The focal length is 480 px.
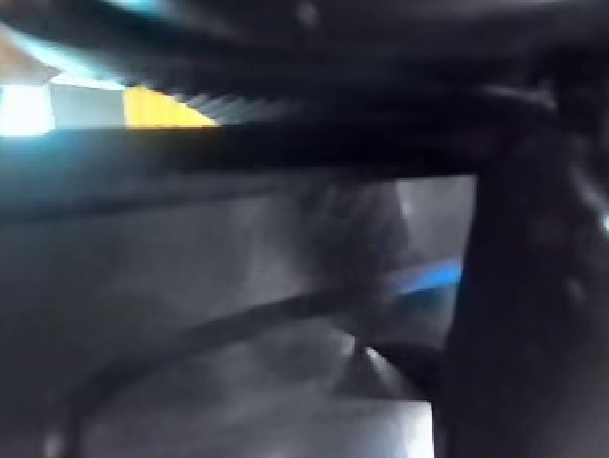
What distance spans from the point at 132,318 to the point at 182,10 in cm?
4.8

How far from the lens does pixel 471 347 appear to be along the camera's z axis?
0.06 m

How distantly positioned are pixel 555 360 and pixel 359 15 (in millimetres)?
39

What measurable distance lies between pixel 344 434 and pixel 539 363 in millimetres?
56

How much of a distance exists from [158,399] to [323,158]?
5.4 centimetres

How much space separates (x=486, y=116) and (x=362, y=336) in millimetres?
42

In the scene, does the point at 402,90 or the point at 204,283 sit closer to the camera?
the point at 402,90

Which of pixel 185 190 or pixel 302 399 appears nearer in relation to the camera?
pixel 185 190

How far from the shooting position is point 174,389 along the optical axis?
0.09 meters

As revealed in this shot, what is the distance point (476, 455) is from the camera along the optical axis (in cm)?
6.4

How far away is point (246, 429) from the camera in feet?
0.31

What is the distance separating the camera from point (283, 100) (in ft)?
0.21

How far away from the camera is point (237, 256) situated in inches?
2.93

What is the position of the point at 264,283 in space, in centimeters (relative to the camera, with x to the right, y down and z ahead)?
(-0.6, 0.9, 7.7)

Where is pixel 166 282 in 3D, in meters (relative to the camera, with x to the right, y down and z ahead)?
(-0.021, 0.008, 0.077)

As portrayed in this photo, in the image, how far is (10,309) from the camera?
0.08 meters

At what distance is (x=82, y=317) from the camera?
79 mm

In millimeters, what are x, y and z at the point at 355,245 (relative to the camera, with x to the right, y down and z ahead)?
(8, 2, 70)

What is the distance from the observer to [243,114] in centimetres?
6.8

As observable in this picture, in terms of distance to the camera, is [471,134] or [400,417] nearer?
[471,134]
